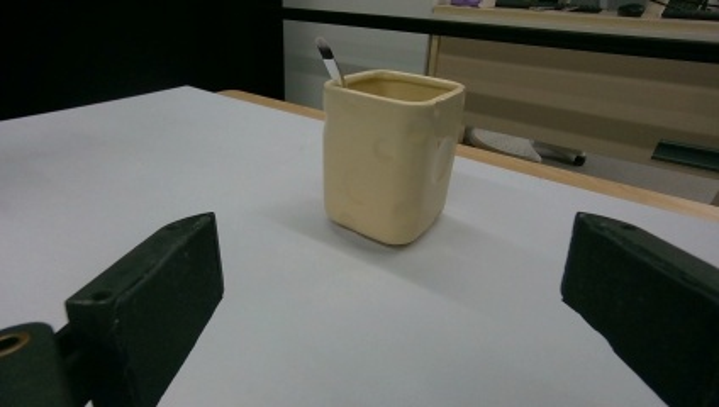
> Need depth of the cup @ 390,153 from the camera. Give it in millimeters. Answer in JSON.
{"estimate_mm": 230}
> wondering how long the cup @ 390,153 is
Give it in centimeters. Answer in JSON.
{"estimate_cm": 13.4}
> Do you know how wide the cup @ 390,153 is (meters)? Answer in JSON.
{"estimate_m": 0.094}
